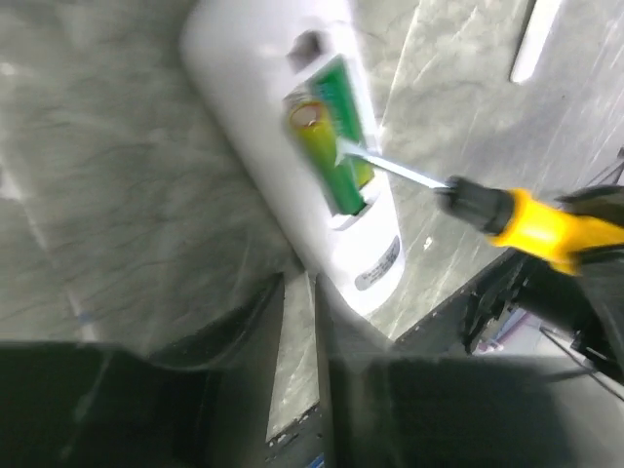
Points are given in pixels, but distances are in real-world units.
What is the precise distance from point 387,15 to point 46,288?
0.436ft

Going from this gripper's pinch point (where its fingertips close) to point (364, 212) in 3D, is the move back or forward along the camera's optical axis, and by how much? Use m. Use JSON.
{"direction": "back", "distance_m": 0.023}

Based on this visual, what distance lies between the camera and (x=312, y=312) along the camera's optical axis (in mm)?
179

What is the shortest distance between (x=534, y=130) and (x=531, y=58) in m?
0.07

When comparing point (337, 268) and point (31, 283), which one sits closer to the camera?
point (31, 283)

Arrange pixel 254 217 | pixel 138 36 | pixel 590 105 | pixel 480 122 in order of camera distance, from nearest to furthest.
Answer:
pixel 138 36
pixel 254 217
pixel 480 122
pixel 590 105

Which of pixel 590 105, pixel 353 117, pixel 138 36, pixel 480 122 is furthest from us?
pixel 590 105

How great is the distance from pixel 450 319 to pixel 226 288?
23.3 cm

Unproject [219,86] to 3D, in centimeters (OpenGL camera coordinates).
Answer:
(-2.2, 3.6, -9.2)

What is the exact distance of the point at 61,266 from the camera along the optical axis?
95 mm

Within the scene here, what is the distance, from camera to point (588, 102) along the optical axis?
314 mm

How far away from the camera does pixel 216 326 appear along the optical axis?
9.2 cm

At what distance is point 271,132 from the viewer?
3.92 inches

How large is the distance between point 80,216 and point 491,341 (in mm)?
442

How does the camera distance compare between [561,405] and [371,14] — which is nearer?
[561,405]

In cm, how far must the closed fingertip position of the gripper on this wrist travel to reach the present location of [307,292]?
2.2

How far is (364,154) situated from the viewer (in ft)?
0.38

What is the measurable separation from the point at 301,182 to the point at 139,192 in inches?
1.74

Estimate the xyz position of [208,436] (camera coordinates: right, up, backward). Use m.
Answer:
(-0.015, -0.030, -0.056)

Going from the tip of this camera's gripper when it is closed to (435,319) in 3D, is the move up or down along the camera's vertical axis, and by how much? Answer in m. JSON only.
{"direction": "down", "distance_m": 0.045}

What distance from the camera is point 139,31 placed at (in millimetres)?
84

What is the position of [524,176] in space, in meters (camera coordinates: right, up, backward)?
(0.162, 0.045, -0.288)

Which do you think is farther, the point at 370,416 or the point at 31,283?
the point at 31,283

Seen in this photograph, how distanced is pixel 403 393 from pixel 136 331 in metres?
0.11

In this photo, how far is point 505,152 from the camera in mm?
245

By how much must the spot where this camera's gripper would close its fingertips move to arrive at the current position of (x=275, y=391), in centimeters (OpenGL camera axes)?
(-1.2, -5.9, -3.8)

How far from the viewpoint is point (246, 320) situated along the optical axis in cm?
9.5
